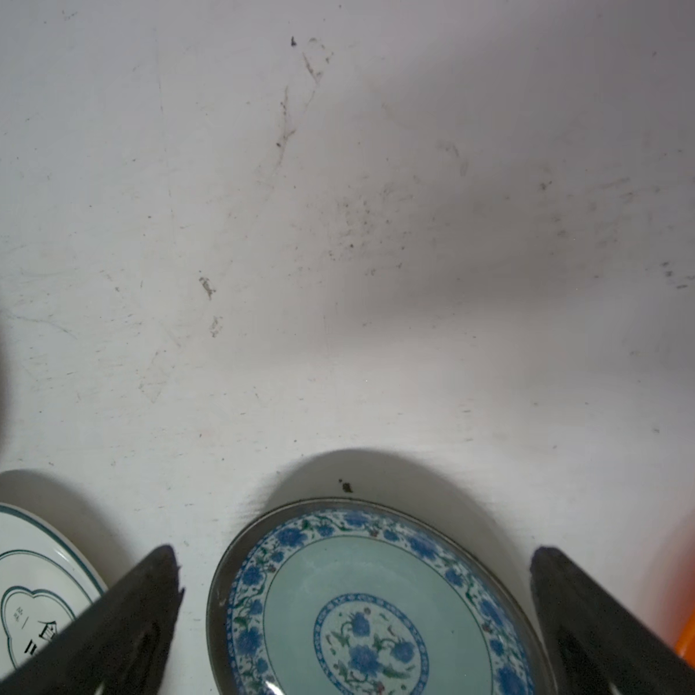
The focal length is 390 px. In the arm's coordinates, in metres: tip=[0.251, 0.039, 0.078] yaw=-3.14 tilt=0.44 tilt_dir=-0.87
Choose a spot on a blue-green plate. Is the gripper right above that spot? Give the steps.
Blue-green plate: at (380, 614)
Where the gripper would land: (399, 451)
Offset right in the picture ≈ -0.006 m
Offset up in the picture ≈ -0.071 m
Picture right, in the arm's axes = (cos(yaw), sin(yaw)) = (cos(-3.14), sin(-3.14)) = (-1.000, -0.002)
Picture up, in the arm's axes = (-sin(yaw), cos(yaw)) = (0.002, -1.000)
Move = offset right × picture right + offset up × picture up = -0.006 × (-1.000, -0.002) + (-0.071) × (0.002, -1.000) = (0.006, 0.071) m
Goal = tip + move = (0.251, 0.039) + (0.006, 0.071) = (0.257, 0.110) m
Length of the move = √(0.006² + 0.071²) = 0.071 m
Lined up (within 0.02 m)? 0.071 ≥ 0.02, so no
